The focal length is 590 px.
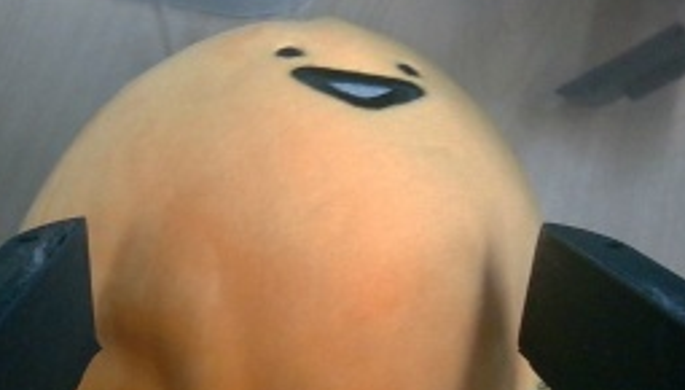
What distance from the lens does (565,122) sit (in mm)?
236

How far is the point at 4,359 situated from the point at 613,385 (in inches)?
3.18

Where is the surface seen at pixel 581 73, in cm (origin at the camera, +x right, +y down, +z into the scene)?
(9.0, -4.6, 24.3)

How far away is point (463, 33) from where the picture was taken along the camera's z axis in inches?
9.49

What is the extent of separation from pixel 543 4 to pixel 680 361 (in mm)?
204

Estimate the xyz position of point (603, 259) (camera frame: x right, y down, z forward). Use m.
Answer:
(0.037, 0.010, 0.091)

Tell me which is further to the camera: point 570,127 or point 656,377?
point 570,127

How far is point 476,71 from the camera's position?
237 mm

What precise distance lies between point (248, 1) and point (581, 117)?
0.438ft

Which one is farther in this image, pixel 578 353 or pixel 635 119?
pixel 635 119

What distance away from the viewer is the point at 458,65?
0.777 feet

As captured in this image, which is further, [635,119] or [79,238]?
[635,119]

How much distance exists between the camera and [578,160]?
0.762 feet

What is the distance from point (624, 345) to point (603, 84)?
180mm

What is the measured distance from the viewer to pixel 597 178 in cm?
23.1

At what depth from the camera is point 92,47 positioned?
0.217 m

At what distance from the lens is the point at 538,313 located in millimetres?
102

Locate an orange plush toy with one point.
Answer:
(318, 278)
